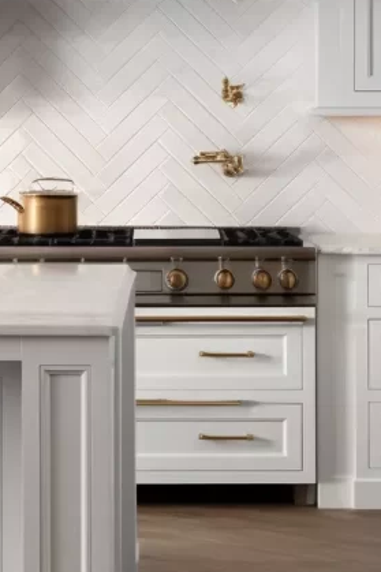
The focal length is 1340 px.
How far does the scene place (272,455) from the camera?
478 cm

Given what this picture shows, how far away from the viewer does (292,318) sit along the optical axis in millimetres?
4747

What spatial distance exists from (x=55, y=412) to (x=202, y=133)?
2.66 m

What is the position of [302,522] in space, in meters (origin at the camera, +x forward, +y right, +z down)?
(4.64, 0.38, 0.79)

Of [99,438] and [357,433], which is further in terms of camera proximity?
[357,433]

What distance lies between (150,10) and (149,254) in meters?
1.08

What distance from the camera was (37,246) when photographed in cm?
469

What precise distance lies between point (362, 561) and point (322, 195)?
160 cm

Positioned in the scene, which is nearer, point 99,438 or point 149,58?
point 99,438

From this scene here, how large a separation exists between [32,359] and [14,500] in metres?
0.35

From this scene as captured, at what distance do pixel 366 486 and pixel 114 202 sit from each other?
4.76 ft

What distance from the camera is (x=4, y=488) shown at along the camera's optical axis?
2889 mm

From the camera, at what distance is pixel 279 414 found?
188 inches

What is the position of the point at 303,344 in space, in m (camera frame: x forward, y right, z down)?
(4.75, 0.40, 0.20)

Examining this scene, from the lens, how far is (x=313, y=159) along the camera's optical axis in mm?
5259

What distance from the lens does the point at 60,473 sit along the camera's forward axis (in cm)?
277

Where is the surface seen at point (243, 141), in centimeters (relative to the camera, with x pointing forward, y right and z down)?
(525, 21, -57)

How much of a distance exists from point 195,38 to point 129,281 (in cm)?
193

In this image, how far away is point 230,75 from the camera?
5216 millimetres

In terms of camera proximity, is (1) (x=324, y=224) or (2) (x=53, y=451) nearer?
(2) (x=53, y=451)

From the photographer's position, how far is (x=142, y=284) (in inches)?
186
